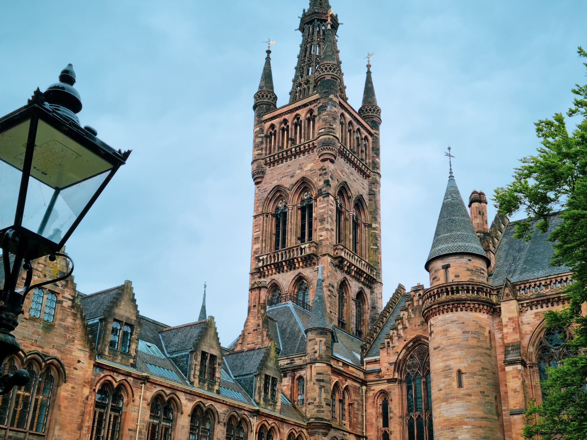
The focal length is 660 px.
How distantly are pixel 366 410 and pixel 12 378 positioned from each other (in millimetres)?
35330

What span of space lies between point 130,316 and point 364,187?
35.2 meters

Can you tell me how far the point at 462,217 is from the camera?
36.0 meters

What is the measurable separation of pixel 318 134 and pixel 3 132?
163 feet

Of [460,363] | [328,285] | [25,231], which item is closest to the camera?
[25,231]

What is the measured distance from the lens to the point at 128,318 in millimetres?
26829

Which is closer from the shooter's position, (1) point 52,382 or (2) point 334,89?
(1) point 52,382

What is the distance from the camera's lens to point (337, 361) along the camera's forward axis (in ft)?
123

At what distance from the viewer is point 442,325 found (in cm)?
3342

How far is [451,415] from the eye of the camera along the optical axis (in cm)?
3134

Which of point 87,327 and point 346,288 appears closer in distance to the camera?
point 87,327

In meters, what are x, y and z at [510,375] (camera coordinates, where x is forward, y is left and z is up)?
(31.53, -10.41, -7.44)

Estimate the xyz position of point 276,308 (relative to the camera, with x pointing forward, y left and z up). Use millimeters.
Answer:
(46351, 1173, -6178)

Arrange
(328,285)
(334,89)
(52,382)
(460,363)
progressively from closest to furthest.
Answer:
(52,382) → (460,363) → (328,285) → (334,89)

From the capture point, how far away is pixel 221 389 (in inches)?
1210

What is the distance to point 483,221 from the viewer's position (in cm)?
4054

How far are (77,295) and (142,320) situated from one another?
31.4 feet

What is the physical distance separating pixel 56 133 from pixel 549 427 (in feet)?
57.5

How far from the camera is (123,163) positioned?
6.42 m

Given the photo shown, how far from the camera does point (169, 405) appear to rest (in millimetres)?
27062

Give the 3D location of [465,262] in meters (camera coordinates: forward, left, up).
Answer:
(34.09, -8.85, -2.19)

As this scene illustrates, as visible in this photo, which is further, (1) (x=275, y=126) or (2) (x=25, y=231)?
(1) (x=275, y=126)

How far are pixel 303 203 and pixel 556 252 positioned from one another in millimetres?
34875
